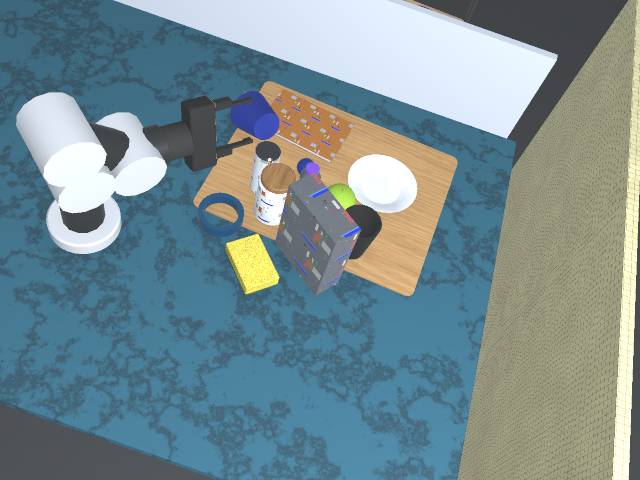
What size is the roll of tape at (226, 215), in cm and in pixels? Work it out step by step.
Actual size ≈ 9.4 cm
Endpoints: (198, 215), (243, 215)
Size in pixels = 243 - 198 = 45 px
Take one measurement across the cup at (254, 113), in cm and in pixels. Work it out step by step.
Actual size ≈ 9.3 cm
Endpoints: (239, 105), (278, 126)
Size in pixels = sqrt((278 - 239)^2 + (126 - 105)^2) = 44 px
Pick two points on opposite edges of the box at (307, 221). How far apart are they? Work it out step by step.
Actual size ≈ 18.8 cm
Endpoints: (287, 194), (343, 269)
Size in pixels = sqrt((343 - 287)^2 + (269 - 194)^2) = 94 px
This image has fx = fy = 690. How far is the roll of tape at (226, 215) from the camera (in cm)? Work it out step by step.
Depth = focal length * actual size / size in pixels = 690 * 9.4 / 45 = 144.1 cm
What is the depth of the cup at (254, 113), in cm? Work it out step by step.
Depth = focal length * actual size / size in pixels = 690 * 9.3 / 44 = 145.8 cm
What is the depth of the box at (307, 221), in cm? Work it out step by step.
Depth = focal length * actual size / size in pixels = 690 * 18.8 / 94 = 138.0 cm
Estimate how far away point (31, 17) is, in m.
1.69
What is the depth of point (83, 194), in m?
1.24
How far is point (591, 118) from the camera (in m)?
1.36
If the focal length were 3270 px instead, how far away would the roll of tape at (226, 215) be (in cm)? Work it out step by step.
Depth = focal length * actual size / size in pixels = 3270 * 9.4 / 45 = 683.1 cm
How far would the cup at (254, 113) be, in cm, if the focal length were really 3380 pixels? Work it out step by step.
Depth = focal length * actual size / size in pixels = 3380 * 9.3 / 44 = 714.4 cm
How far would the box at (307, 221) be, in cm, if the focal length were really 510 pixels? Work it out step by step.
Depth = focal length * actual size / size in pixels = 510 * 18.8 / 94 = 102.0 cm
